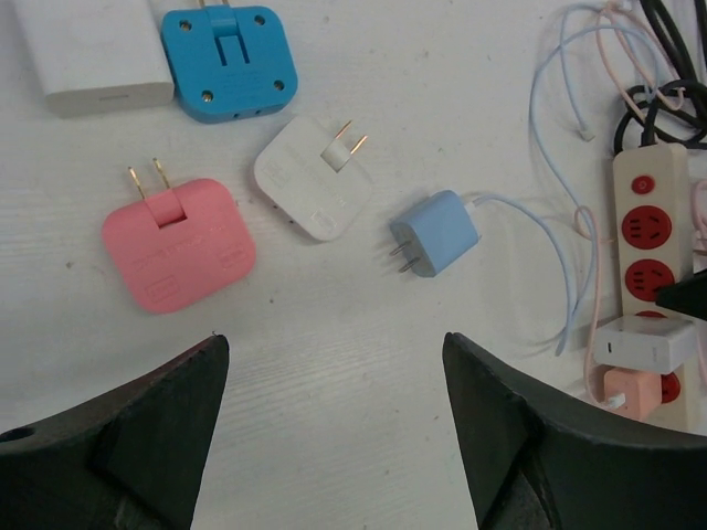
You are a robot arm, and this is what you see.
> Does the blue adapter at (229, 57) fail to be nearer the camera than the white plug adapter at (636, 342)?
no
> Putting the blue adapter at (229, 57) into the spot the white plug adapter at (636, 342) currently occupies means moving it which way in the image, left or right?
right
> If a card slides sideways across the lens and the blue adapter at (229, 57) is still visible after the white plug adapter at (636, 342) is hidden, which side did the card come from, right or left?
right
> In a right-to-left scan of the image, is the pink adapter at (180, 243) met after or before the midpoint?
after
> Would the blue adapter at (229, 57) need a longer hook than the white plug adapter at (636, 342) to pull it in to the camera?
no
